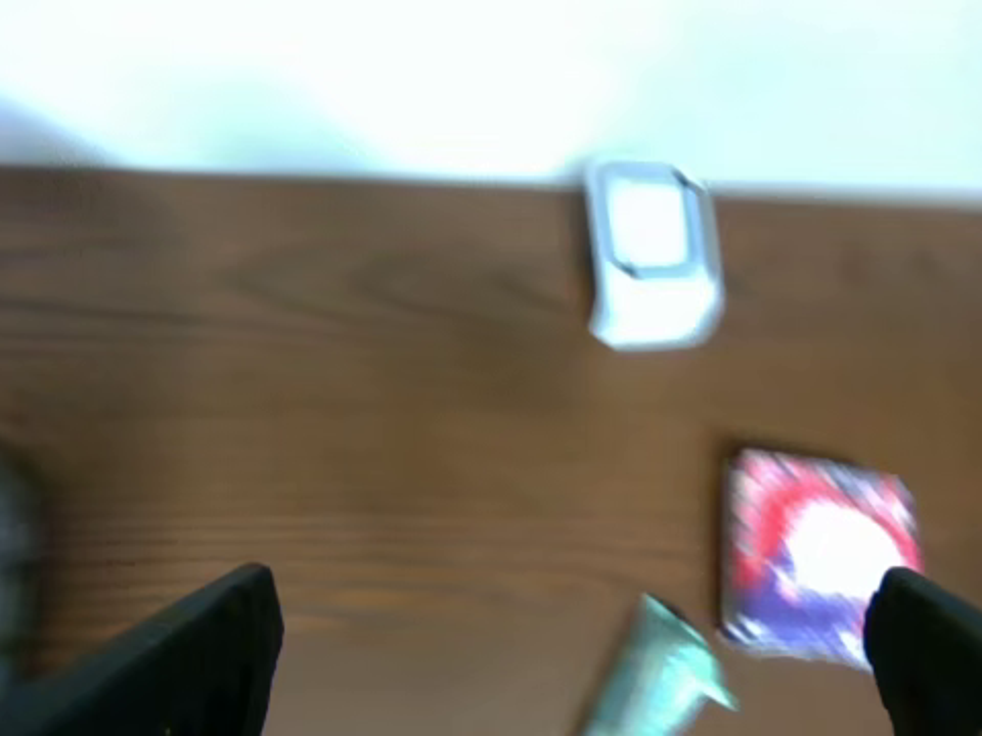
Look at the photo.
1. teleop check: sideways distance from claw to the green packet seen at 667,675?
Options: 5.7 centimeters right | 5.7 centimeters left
5.7 centimeters right
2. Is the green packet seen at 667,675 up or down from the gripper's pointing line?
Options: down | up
down
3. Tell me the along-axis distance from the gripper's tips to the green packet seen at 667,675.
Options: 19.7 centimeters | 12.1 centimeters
19.7 centimeters
